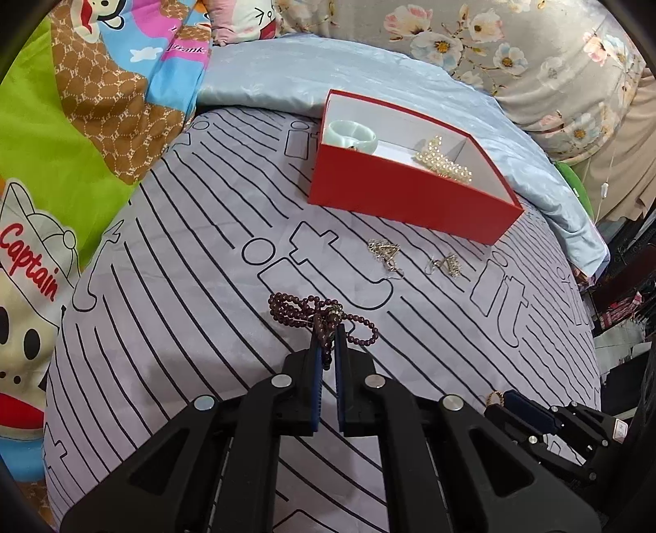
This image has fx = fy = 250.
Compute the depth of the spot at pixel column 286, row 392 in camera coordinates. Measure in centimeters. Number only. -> 7.5
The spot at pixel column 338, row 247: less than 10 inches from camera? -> Yes.
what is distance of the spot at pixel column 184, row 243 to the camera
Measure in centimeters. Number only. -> 17.7
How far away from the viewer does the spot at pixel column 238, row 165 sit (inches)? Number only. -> 9.6
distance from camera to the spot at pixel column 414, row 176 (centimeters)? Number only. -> 19.6
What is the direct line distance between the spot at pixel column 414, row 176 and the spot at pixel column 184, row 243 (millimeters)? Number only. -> 198
